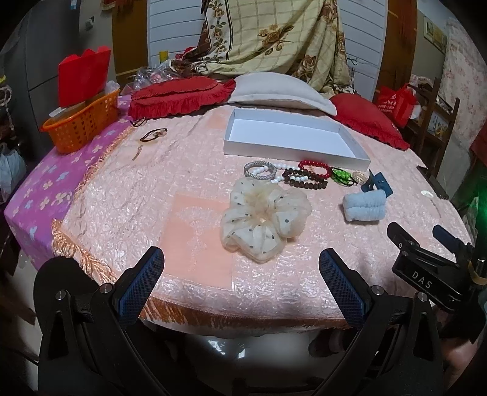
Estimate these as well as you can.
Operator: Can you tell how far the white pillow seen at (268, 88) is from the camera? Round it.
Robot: 56 centimetres
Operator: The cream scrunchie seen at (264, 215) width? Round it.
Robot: 9 centimetres
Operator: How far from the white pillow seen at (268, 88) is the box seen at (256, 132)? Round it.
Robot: 25 centimetres
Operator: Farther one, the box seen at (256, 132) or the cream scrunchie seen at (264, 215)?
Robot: the box
